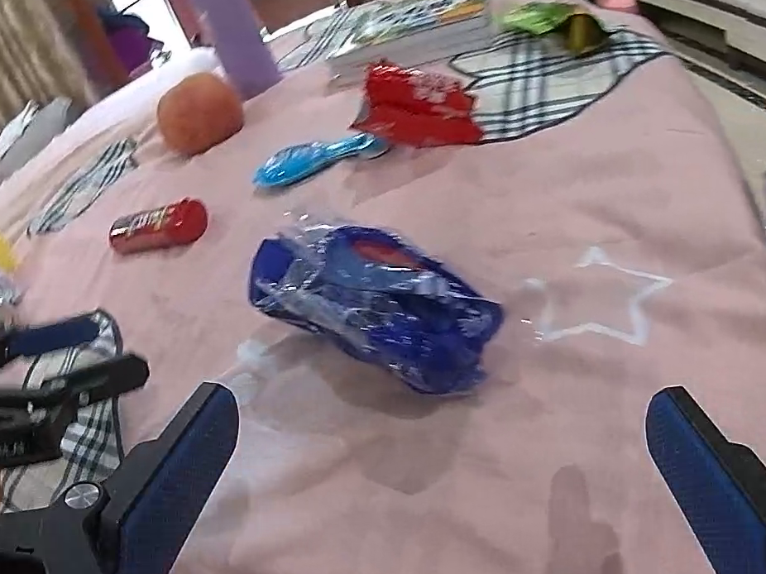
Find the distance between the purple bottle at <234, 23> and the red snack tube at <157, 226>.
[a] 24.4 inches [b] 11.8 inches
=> b
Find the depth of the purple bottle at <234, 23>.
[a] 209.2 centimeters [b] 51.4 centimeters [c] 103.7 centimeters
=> b
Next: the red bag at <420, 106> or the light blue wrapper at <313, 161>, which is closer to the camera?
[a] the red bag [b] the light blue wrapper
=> a
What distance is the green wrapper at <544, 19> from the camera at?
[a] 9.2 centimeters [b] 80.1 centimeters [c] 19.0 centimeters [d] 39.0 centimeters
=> d
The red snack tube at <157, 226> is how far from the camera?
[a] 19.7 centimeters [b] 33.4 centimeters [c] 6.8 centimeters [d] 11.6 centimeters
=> b
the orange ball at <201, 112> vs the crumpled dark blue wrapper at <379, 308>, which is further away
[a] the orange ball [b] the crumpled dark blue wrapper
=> a
